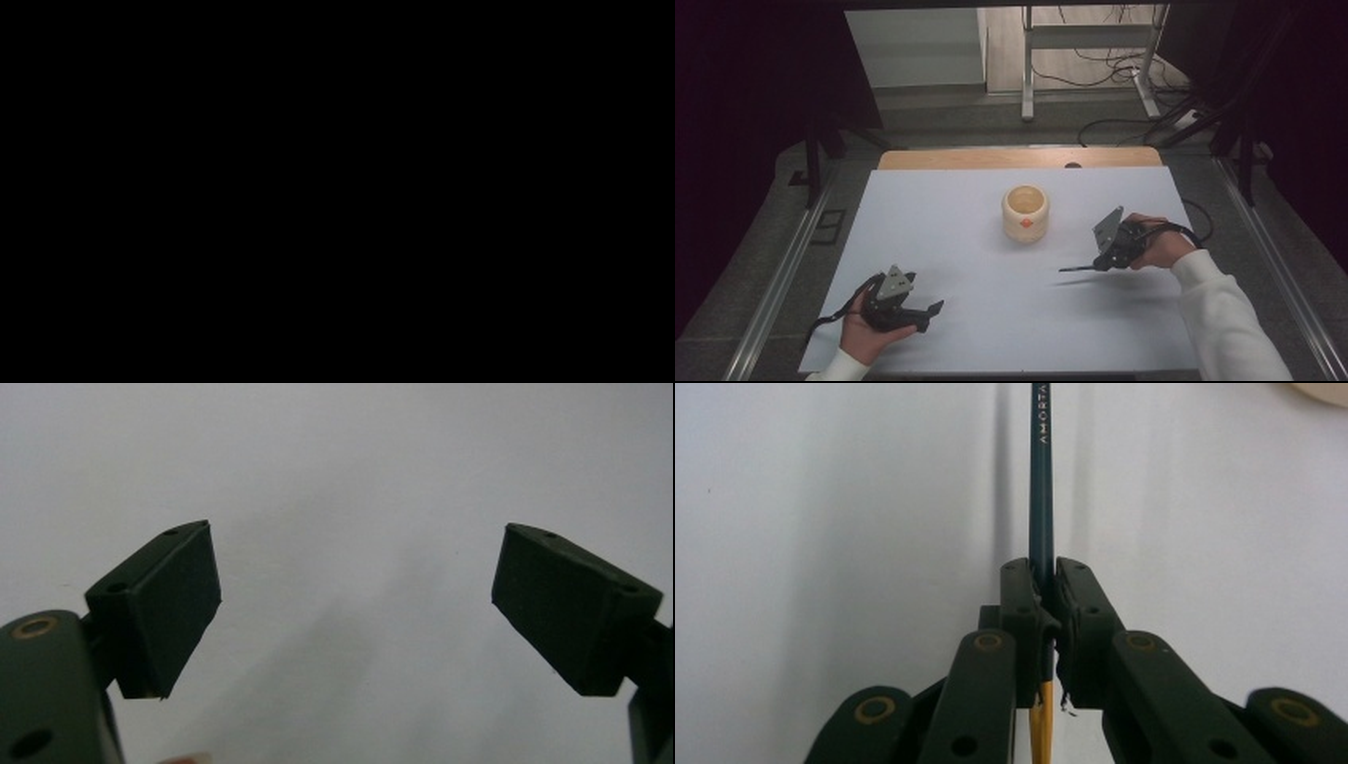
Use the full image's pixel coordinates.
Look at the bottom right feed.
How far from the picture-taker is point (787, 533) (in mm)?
140

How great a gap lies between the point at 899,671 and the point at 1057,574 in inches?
3.18

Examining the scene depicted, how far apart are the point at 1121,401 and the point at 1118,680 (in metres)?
0.130

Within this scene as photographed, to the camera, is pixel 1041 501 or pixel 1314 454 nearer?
pixel 1041 501

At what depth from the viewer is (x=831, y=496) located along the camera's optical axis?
142 mm

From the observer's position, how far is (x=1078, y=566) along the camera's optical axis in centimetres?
9.8

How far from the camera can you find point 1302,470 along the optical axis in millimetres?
152

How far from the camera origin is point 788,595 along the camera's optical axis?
138 millimetres

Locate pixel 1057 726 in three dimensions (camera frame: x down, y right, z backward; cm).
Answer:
(6.1, 1.9, -13.7)

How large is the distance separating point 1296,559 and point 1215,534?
0.038 metres

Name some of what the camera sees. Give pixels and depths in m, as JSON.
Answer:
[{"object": "pencil", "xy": [1042, 479], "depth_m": 0.101}]

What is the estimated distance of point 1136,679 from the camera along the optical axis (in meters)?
0.061

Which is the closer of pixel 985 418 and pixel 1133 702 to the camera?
pixel 1133 702

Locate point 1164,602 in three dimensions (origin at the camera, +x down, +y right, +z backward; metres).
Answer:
(0.012, 0.065, -0.145)

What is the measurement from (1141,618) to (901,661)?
100mm

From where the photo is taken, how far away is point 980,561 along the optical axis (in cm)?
14.3

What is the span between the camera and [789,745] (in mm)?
134
